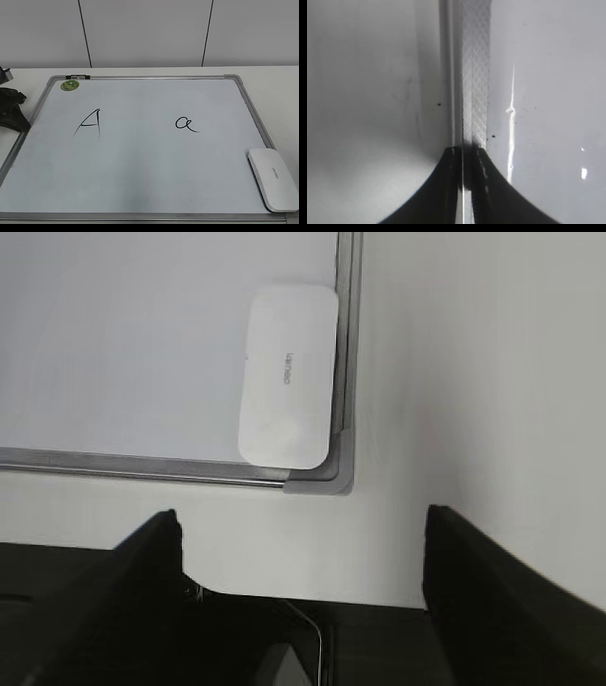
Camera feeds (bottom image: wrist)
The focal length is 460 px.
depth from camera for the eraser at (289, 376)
Around 0.310 metres
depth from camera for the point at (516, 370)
Around 0.328 metres
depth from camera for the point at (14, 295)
Around 0.385 metres
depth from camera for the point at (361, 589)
Around 0.312 metres
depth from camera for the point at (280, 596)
Around 0.317 metres
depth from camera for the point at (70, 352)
Around 0.369 metres
